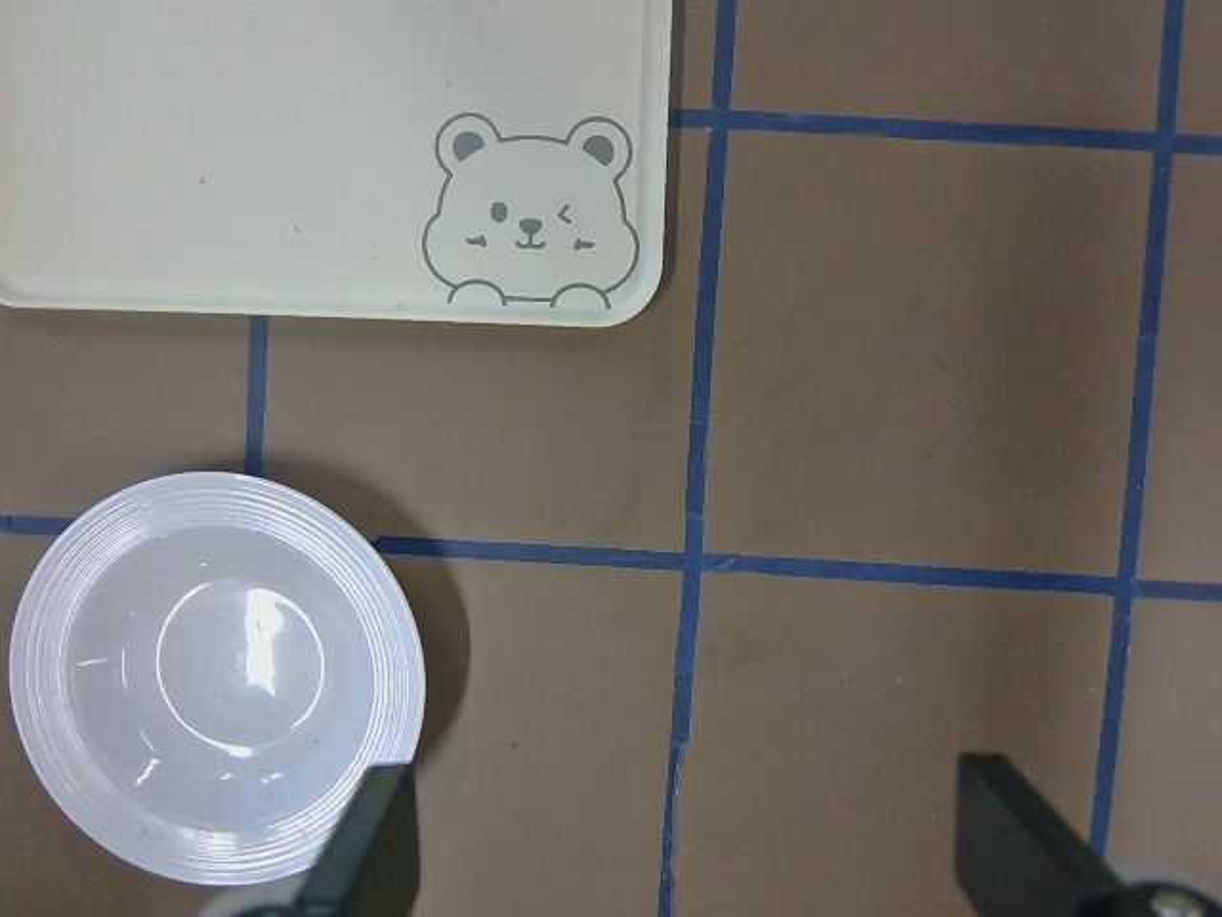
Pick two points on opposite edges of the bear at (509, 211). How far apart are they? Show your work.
True size ≈ 10.2 cm
Endpoints: (436, 211), (625, 211)
Size in the image = 625 − 436 = 189 px
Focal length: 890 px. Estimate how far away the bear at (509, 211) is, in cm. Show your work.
Depth = focal length × true size / size in the image = 890 × 10.2 / 189 = 48.0 cm
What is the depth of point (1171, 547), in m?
0.488
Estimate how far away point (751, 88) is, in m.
0.474
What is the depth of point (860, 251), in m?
0.479
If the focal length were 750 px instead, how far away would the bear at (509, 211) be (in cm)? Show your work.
Depth = focal length × true size / size in the image = 750 × 10.2 / 189 = 40.5 cm
